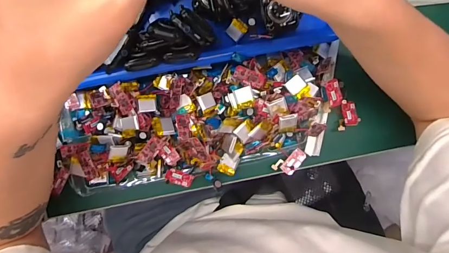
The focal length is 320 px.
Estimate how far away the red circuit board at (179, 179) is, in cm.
34.3
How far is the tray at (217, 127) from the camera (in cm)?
33.4
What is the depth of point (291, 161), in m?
0.35
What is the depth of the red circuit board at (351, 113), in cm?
36.3
